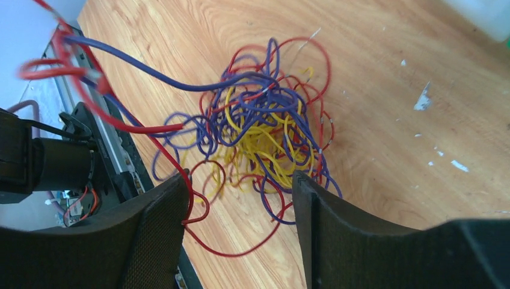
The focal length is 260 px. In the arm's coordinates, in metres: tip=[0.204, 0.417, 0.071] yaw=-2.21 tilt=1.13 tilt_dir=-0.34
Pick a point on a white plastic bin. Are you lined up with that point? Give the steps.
White plastic bin: pixel (493, 13)
Where the gripper would land if lowered vertically: (281, 180)
Offset right in the image ≈ 0.122 m
Offset up in the image ≈ 0.072 m
Image right, in the arm's axes = (cos(yaw), sin(yaw)) = (cos(-2.21), sin(-2.21)) = (-0.597, -0.803)
Image up, in the arm's axes = (-sin(yaw), cos(yaw)) = (0.803, -0.597)
Move = offset right · image right + offset up · image up = 0.122 · (-0.597, -0.803) + 0.072 · (0.803, -0.597) = (-0.015, -0.141) m
New position = tip + move = (0.204, 0.417) + (-0.015, -0.141) = (0.189, 0.276) m
Length of the move = √((-0.015)² + (-0.141)²) = 0.142 m
Lined up (within 0.02 m)? 0.142 ≥ 0.02, so no
